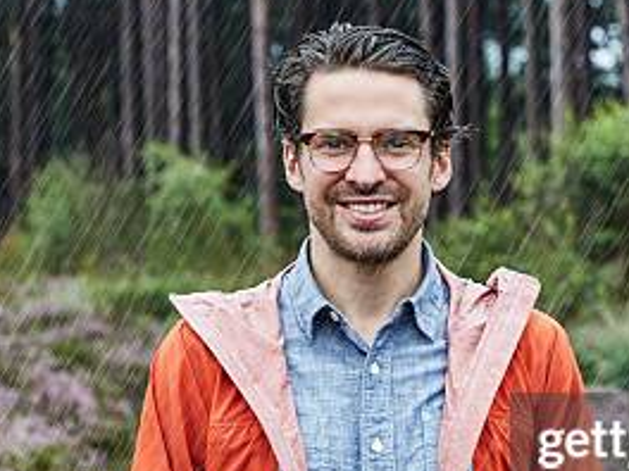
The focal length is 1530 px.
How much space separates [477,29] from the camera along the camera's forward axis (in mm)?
22854

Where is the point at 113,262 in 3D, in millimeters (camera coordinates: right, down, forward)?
(-1971, 272, 15130)

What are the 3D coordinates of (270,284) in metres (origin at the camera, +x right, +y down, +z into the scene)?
(-0.09, 0.10, 3.11)

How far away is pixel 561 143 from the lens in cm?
1306

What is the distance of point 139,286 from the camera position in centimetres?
1442

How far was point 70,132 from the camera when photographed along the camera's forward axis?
3306 cm

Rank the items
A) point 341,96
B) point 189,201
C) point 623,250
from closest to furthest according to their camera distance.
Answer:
point 341,96 < point 623,250 < point 189,201

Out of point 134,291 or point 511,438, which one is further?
point 134,291

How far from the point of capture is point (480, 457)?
9.62 ft

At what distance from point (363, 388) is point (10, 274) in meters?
12.8

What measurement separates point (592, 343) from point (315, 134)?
8659 millimetres

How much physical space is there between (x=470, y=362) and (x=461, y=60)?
2018 centimetres

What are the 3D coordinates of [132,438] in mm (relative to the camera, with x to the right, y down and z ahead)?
(-1339, 1499, 11285)

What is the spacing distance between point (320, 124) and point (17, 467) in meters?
7.96

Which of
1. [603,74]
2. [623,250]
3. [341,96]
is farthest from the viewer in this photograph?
[603,74]

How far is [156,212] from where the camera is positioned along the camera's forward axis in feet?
52.1

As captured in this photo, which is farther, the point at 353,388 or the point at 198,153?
the point at 198,153

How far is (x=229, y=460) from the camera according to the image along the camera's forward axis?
292cm

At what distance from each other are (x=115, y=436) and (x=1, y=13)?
2120cm

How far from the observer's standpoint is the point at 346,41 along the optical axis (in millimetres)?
2913

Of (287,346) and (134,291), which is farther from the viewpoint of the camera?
(134,291)

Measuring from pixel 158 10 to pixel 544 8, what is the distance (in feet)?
24.0

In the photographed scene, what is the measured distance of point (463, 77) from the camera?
21.0m
